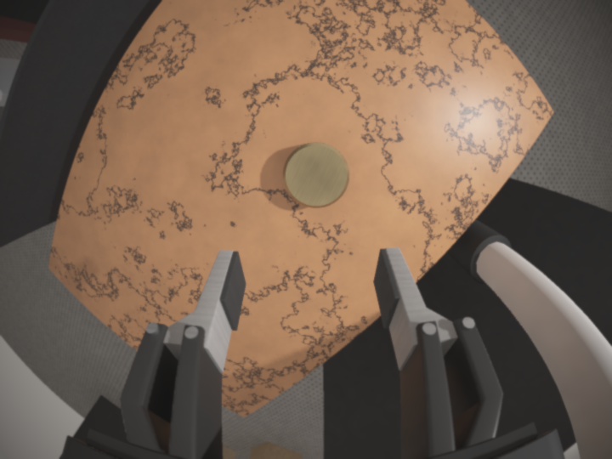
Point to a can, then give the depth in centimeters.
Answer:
[315,175], 33.8 centimeters

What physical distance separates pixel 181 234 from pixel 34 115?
1.331 ft

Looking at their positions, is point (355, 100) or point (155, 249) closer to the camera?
point (355, 100)

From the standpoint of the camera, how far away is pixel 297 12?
298 millimetres

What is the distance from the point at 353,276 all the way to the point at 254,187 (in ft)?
0.661

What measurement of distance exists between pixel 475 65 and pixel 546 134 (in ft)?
4.384

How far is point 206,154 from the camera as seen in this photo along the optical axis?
0.368 m

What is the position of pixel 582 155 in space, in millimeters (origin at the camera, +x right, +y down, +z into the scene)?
(1738, -467, 1048)

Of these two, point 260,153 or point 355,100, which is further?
point 260,153

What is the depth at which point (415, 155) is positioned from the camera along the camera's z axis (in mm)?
357

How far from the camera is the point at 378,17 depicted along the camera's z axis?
0.295m

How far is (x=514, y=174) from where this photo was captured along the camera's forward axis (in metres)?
1.134

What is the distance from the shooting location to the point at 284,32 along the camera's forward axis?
1.013ft

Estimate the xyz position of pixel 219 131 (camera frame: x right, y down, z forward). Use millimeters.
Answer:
(-121, -138, 357)

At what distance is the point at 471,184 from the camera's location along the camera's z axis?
364 millimetres

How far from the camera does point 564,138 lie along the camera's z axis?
103.6 cm

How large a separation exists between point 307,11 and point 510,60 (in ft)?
1.074

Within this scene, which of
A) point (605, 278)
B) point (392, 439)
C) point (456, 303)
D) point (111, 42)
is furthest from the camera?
point (456, 303)
